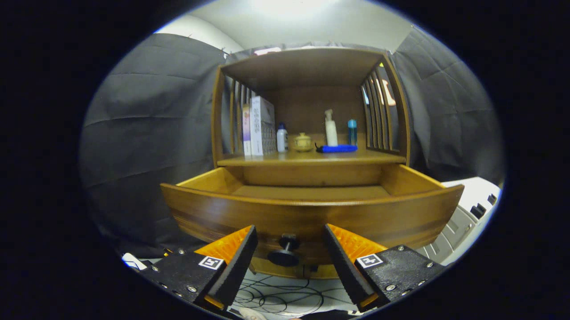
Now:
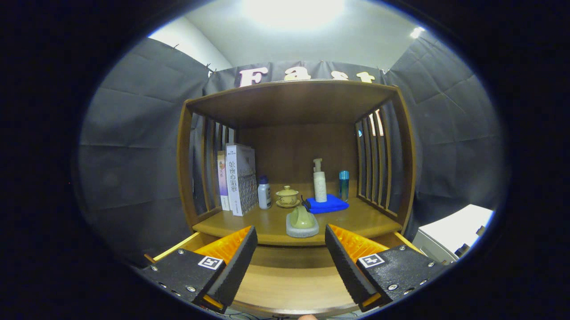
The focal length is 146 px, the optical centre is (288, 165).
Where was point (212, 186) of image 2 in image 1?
[237, 133]
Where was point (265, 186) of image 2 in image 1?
[283, 132]
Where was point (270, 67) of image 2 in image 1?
[283, 47]
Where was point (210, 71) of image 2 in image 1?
[225, 53]
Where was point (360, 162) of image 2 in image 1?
[367, 117]
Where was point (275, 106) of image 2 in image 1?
[290, 68]
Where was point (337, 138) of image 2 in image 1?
[345, 98]
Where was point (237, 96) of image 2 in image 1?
[260, 60]
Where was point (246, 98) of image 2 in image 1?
[267, 61]
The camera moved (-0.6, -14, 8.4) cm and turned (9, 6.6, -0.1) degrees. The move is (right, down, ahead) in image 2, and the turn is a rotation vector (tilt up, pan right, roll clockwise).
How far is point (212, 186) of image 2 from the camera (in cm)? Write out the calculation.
In image 1: (237, 133)
Lens distortion: too large to triangulate
Depth: about 42.0 cm
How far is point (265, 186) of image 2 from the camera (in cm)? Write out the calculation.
In image 1: (283, 132)
Lens distortion: too large to triangulate
Depth: about 47.8 cm
